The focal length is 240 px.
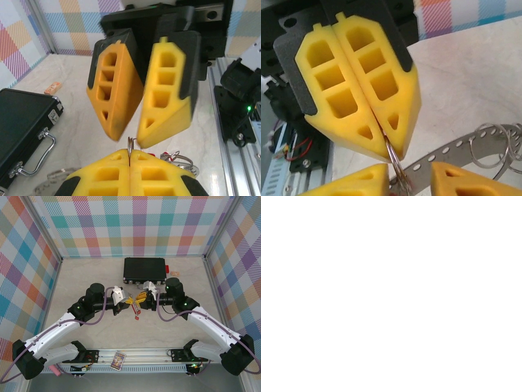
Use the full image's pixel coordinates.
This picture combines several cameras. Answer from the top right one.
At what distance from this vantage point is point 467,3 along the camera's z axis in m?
0.69

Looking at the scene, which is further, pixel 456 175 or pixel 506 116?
pixel 506 116

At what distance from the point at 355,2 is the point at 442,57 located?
52.6cm

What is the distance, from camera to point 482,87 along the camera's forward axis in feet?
1.62

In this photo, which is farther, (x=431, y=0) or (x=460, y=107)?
(x=431, y=0)

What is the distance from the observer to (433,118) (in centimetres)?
46.6

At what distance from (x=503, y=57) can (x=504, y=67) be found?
0.04 meters

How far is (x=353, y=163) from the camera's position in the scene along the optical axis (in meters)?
0.43

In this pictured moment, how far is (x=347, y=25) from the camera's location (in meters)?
0.10

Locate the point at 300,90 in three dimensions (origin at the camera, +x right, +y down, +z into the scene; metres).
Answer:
(-0.036, -0.003, 0.097)

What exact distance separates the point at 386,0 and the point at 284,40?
0.205 ft

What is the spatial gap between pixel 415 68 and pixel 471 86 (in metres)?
0.44

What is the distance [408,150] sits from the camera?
16.84 inches

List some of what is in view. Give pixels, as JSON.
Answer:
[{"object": "keyring", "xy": [397, 168]}]

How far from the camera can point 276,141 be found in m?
0.52

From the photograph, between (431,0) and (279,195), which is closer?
(279,195)

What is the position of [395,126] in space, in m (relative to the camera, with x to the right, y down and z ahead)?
(0.002, 0.012, 0.098)

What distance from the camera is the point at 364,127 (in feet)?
0.32
